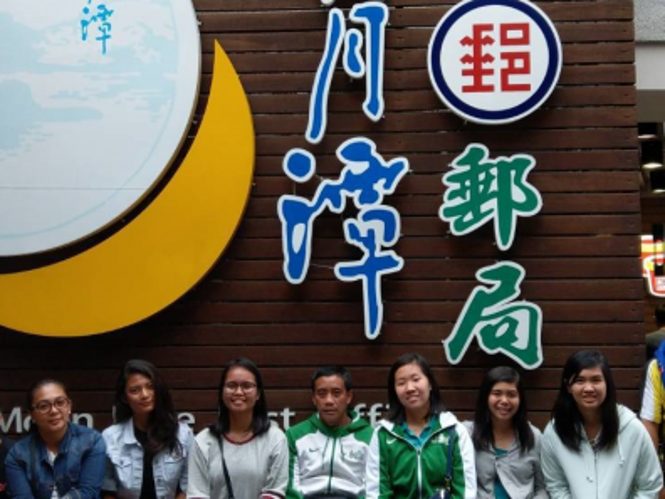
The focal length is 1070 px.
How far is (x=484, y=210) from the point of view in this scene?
16.7 feet

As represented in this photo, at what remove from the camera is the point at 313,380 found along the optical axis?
4.79m

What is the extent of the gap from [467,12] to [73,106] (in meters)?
1.97

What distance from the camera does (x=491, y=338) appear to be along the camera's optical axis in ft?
16.5

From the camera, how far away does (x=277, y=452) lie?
4596 millimetres

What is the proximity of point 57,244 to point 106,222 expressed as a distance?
0.85 feet

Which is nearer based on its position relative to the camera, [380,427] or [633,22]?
[380,427]

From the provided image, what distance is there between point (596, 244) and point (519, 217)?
382 mm

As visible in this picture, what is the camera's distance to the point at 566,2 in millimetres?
5143

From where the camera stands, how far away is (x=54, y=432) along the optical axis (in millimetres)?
4567

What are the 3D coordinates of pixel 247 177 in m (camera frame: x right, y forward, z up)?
(-0.41, 5.13, 0.35)

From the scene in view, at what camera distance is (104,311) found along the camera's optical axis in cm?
513

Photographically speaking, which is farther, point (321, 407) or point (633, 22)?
point (633, 22)

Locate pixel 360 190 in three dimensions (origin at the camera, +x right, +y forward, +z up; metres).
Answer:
(0.13, 5.12, 0.28)

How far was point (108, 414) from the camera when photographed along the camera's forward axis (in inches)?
205

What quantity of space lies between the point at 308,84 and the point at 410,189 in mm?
724

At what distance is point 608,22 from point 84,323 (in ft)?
9.55

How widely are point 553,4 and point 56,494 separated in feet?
10.5

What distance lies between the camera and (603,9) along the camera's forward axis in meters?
5.12

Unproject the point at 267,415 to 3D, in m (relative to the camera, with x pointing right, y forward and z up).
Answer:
(-0.28, 4.69, -0.73)
